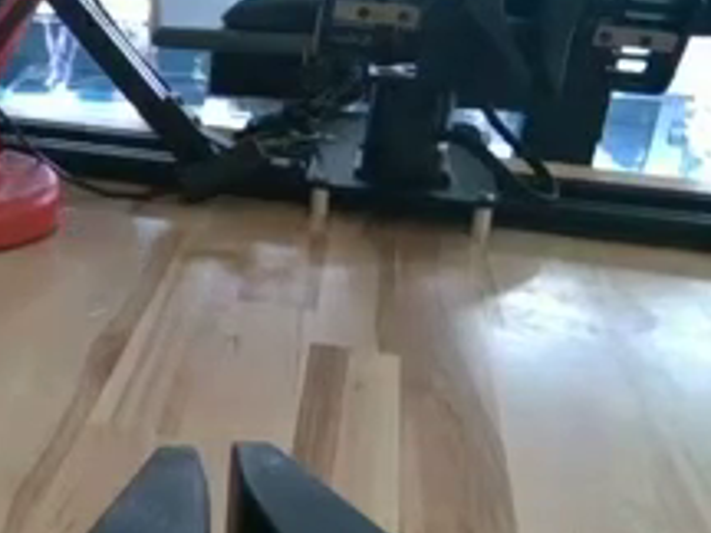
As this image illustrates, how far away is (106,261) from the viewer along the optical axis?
24.34 inches

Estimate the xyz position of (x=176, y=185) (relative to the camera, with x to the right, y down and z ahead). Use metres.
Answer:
(-0.128, -0.058, 0.759)

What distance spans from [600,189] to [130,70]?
0.337 meters

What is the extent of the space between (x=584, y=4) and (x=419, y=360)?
0.617 feet

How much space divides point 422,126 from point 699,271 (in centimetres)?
19.5

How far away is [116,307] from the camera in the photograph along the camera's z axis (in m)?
0.560

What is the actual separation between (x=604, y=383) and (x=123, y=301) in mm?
245

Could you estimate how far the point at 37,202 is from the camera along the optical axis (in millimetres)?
636

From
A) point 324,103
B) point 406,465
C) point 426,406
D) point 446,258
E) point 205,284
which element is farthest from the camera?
point 324,103

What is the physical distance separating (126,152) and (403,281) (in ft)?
0.766

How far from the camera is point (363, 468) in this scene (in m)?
0.449

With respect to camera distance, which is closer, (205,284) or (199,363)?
(199,363)

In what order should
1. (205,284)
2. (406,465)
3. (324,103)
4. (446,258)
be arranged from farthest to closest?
1. (324,103)
2. (446,258)
3. (205,284)
4. (406,465)

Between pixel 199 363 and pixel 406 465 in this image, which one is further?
pixel 199 363

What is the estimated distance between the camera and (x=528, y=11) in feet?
1.862

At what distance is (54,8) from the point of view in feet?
2.309

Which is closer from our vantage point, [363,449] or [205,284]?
[363,449]

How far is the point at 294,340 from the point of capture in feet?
1.811

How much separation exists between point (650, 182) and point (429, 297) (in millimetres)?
287

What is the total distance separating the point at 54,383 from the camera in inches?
18.61

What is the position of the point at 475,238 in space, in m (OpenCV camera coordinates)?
(0.074, -0.018, 0.738)

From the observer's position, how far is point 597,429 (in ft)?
1.681

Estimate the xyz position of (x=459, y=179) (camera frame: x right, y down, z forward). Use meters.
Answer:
(0.067, -0.060, 0.787)
